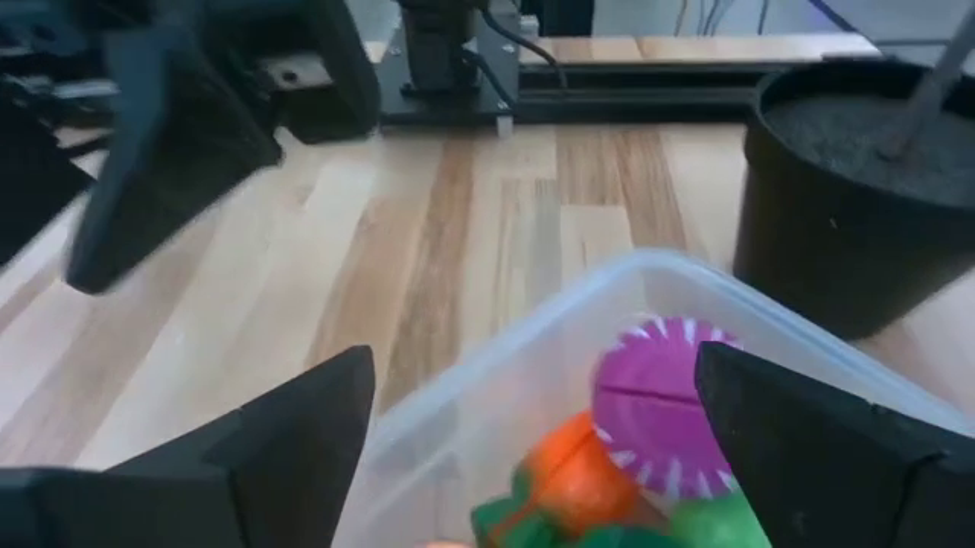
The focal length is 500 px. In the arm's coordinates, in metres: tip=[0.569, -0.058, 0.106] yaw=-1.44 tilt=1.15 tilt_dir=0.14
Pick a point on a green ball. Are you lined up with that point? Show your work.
Green ball: at (712, 524)
Going straight down, the gripper lands at: (521, 494)
Offset right in the image ~ 0.055 m
Offset up in the image ~ -0.013 m
Image right, in the arm's axes = (cos(yaw), sin(yaw)) = (cos(-1.44), sin(-1.44)) = (0.130, -0.991)
Image up, in the arm's axes = (-sin(yaw), cos(yaw)) = (0.991, 0.130)
Move = offset right * image right + offset up * image up = 0.055 * (0.130, -0.991) + (-0.013) * (0.991, 0.130) = (-0.006, -0.056) m
Goal = tip + move = (0.569, -0.058) + (-0.006, -0.056) = (0.563, -0.114) m
Length of the move = sqrt((-0.006)**2 + (-0.056)**2) = 0.056 m
Lined up (within 0.02 m)? 0.056 >= 0.02, so no
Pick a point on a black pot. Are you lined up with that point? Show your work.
Black pot: at (850, 250)
Going straight down, the gripper lands at: (521, 494)
Offset right in the image ~ 0.134 m
Offset up in the image ~ 0.084 m
Image right, in the arm's axes = (cos(yaw), sin(yaw)) = (cos(-1.44), sin(-1.44)) = (0.130, -0.991)
Image up, in the arm's axes = (-sin(yaw), cos(yaw)) = (0.991, 0.130)
Move = offset right * image right + offset up * image up = 0.134 * (0.130, -0.991) + 0.084 * (0.991, 0.130) = (0.101, -0.122) m
Goal = tip + move = (0.569, -0.058) + (0.101, -0.122) = (0.670, -0.180) m
Length of the move = sqrt(0.101**2 + (-0.122)**2) = 0.158 m
Lined up (within 0.02 m)? 0.158 >= 0.02, so no
